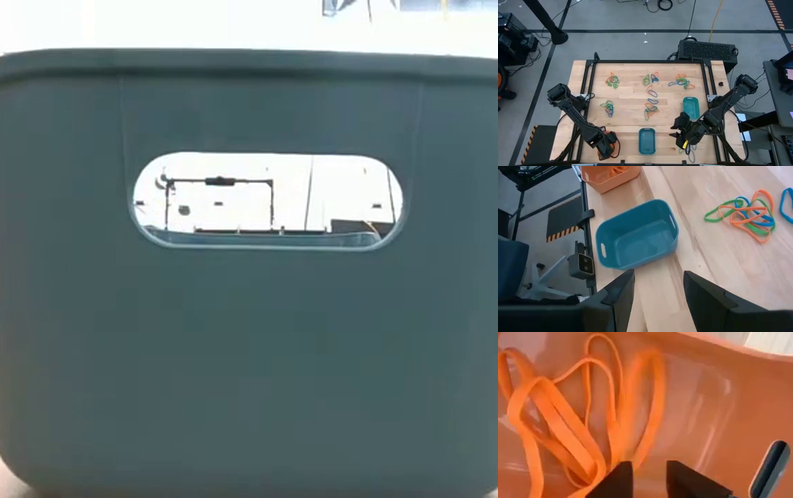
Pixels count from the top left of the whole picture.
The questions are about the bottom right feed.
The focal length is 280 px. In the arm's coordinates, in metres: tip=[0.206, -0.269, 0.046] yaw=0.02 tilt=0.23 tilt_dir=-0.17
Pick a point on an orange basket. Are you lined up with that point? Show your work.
Orange basket: pixel (601, 399)
Where the gripper would land: (624, 434)
Error right in the image ~ -0.010 m
Error up in the image ~ 0.018 m
Image right, in the arm's axes = (cos(yaw), sin(yaw)) = (cos(0.02), sin(0.02)) = (1.000, 0.020)
Image up, in the arm's axes = (-sin(yaw), cos(yaw)) = (-0.020, 1.000)
Move = error right * image right + error up * image up = -0.010 * (1.000, 0.020) + 0.018 * (-0.020, 1.000) = (-0.010, 0.018) m
Target = tip + move = (0.206, -0.269) + (-0.010, 0.018) = (0.196, -0.251) m
Distance to move = sqrt((-0.010)**2 + 0.018**2) = 0.021 m
Lined up (within 0.02 m)? 0.021 >= 0.02, so no
